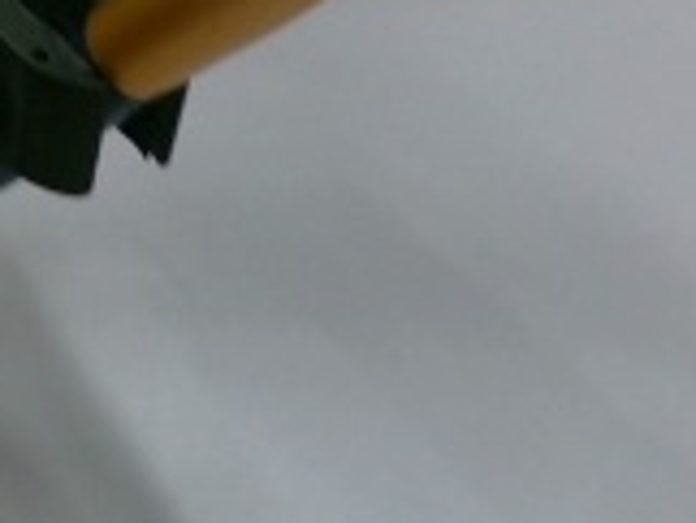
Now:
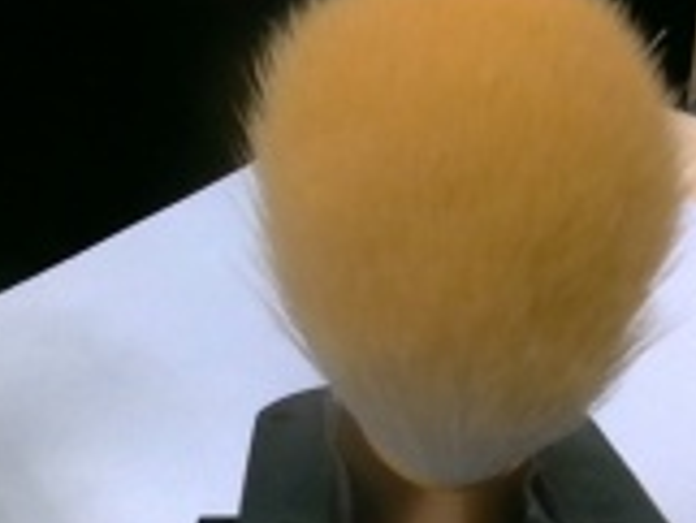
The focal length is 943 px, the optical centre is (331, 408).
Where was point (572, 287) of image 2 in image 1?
moved
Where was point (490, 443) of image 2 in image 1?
moved
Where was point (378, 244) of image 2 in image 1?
out of view
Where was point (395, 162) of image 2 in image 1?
out of view
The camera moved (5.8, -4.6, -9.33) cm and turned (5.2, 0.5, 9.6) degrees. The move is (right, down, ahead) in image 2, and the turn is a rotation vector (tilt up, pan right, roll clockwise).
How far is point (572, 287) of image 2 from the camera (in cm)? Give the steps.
Match in image 1: it moved, so can't triangulate
Depth by eye ≈ 6.4 cm
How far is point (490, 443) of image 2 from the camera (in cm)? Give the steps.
Match in image 1: it moved, so can't triangulate
Depth by eye ≈ 7.3 cm
